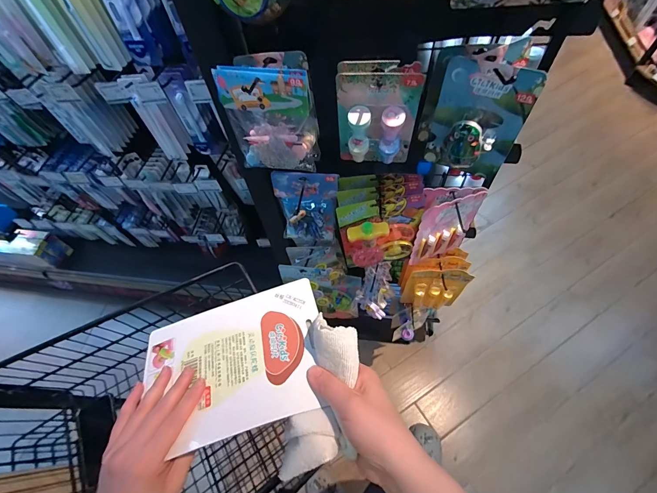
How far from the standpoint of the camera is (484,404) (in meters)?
1.37

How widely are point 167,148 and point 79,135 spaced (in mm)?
388

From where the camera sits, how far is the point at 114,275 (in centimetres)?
169.9

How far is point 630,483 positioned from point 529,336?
0.60 meters

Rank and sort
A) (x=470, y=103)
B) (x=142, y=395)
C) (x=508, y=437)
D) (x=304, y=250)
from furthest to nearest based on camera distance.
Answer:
(x=508, y=437) > (x=304, y=250) > (x=470, y=103) > (x=142, y=395)

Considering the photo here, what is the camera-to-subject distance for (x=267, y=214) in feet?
2.62

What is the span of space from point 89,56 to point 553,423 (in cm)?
206.9

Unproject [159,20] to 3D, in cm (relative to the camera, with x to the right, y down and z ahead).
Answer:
(-36.9, -49.0, 67.5)

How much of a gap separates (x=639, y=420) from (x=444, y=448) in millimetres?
804

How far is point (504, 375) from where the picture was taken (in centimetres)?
145.7

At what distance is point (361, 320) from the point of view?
119.5cm

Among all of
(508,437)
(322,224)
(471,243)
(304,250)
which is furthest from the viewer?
(471,243)

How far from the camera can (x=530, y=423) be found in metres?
1.42

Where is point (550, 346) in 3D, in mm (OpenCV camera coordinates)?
(1041, 469, 1511)

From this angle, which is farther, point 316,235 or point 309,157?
point 316,235

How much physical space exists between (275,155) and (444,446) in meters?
1.38

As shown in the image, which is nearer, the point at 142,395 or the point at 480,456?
the point at 142,395

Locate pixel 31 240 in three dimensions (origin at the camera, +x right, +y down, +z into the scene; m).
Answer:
(-1.464, -0.028, 1.498)

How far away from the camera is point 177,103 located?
0.78m

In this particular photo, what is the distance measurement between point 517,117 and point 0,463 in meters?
0.98

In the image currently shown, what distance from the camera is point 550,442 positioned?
4.503ft

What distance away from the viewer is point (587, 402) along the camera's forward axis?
4.557ft

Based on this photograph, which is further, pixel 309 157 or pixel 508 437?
pixel 508 437
